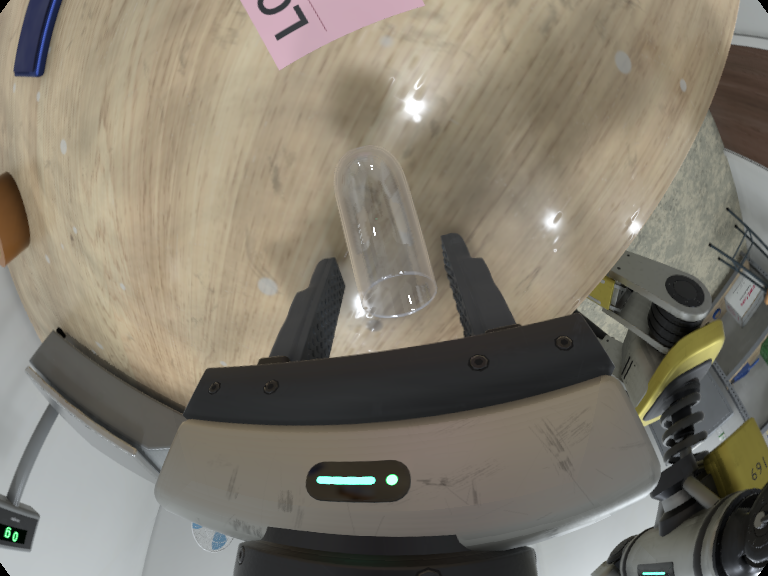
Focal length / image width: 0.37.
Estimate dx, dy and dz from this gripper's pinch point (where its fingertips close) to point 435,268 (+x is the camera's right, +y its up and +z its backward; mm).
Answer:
(27, -3, -15)

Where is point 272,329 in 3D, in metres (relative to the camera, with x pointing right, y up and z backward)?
(-0.084, -0.031, -0.201)

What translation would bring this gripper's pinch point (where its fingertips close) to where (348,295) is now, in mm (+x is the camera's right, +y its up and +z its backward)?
(-26, -19, -29)

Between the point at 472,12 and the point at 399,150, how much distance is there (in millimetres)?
83

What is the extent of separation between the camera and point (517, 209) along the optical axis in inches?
5.64

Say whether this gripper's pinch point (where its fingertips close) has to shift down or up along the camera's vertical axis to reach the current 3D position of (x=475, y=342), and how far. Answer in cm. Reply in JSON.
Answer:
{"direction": "down", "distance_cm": 2.7}

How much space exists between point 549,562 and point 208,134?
4.040m

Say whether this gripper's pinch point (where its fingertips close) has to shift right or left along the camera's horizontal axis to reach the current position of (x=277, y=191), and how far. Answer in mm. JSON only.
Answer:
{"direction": "left", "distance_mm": 61}

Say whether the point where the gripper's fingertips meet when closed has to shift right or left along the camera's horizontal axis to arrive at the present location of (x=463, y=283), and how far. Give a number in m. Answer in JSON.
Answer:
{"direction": "right", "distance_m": 0.026}

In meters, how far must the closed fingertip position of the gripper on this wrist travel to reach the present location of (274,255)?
0.072

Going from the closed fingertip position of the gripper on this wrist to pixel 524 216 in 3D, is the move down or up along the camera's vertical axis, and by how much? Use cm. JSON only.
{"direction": "up", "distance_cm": 2.7}

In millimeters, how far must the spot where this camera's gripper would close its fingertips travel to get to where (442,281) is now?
40

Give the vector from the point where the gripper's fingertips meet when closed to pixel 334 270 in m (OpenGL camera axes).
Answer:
(-0.029, -0.005, 0.007)

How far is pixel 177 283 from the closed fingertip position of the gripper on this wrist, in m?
0.164

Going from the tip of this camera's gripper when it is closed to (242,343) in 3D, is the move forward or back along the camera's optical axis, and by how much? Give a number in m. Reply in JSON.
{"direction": "forward", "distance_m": 0.060}

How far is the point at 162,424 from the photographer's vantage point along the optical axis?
0.259 m

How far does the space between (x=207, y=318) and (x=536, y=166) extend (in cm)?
25.1

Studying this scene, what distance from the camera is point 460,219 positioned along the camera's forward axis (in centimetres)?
14.9

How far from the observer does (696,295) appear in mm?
255

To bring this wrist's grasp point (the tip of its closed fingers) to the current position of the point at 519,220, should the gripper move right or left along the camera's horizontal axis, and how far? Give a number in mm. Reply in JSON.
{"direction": "right", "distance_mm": 74}
